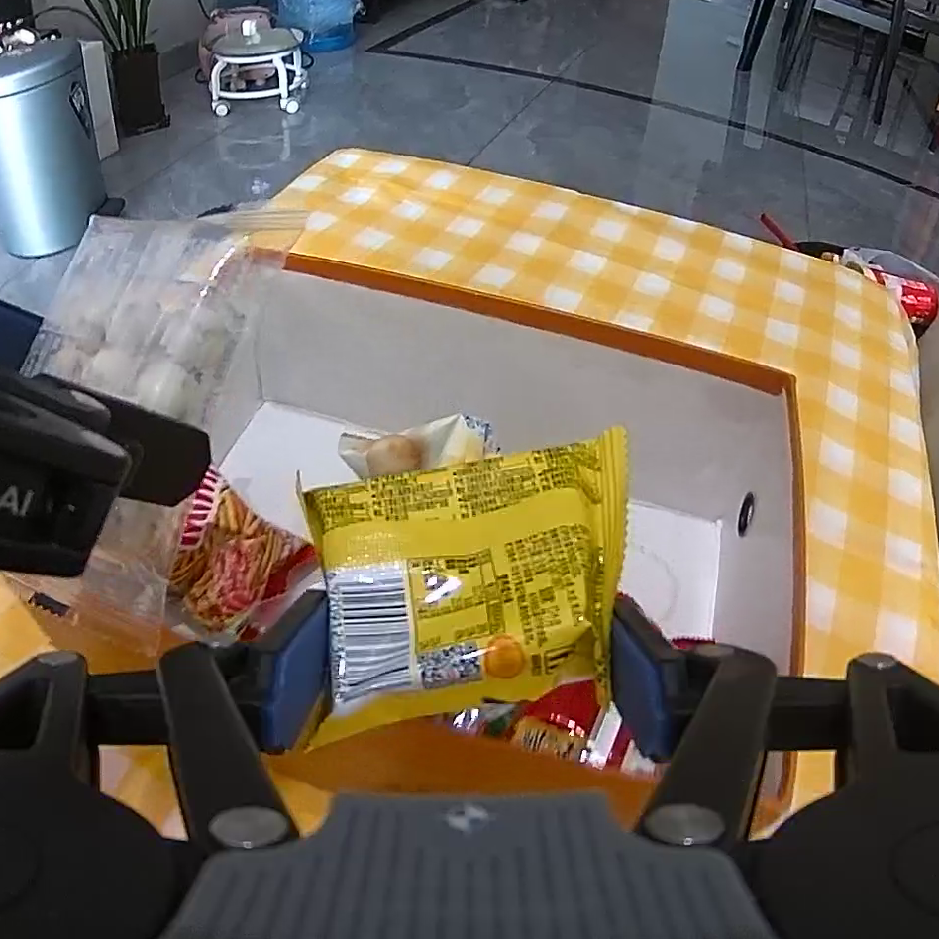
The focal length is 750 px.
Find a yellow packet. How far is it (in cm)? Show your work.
Location: (471, 580)
Edge pixels: (329, 605), (621, 563)
Apparent size = √((621 − 329)² + (605 − 563)²) = 295 px
Real size ≈ 5.6 cm
Distance from the camera = focal length × real size ÷ apparent size = 750 × 5.6 ÷ 295 = 14.2 cm
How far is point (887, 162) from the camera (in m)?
2.011
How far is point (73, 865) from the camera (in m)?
0.047
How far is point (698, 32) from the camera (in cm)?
282.4
